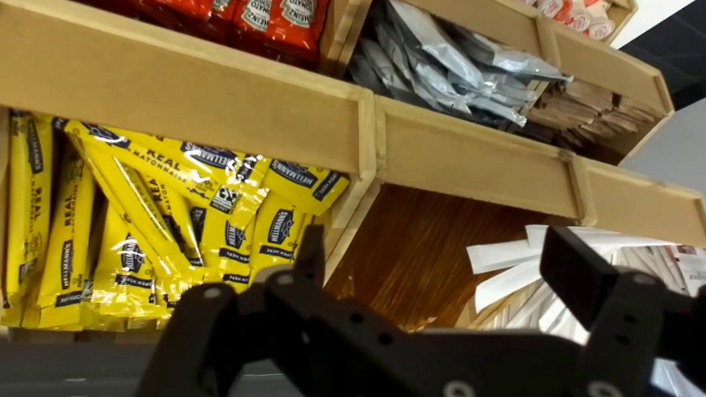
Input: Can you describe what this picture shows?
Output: A black gripper hovers over a wooden organizer whose compartments hold yellow mayonnaise packets, red ketchup packets, silvery packets and white paper-wrapped items.
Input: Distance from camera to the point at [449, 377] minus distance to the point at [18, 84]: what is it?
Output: Something like -3.1 inches.
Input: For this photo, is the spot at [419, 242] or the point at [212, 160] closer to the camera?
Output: The point at [212, 160] is closest.
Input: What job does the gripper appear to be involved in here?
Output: It seems to be picking up or sorting items in a divided wooden organizer.
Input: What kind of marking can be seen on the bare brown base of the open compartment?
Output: It has a streaky wood-grain pattern.
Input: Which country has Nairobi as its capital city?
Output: Nairobi is the capital of Kenya.
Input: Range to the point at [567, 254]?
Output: Estimated at 5.6 inches.
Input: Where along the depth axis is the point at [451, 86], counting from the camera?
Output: Roughly 10.9 inches.
